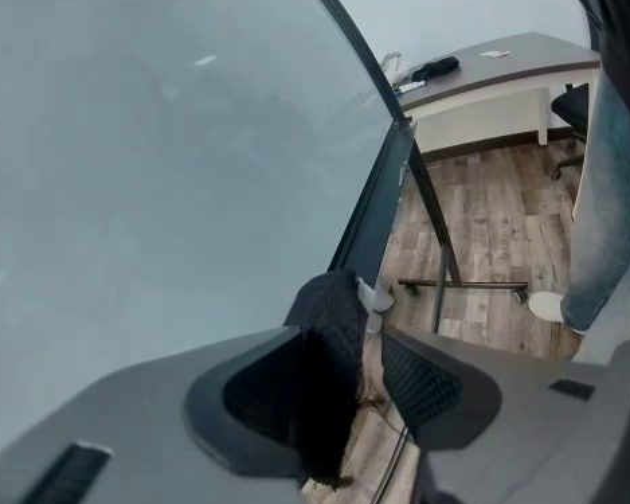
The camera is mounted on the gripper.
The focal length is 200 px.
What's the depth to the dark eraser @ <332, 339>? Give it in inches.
3.8 in
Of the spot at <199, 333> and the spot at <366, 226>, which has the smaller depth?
the spot at <199, 333>
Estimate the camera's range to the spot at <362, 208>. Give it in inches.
9.0 in
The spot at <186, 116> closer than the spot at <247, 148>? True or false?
true
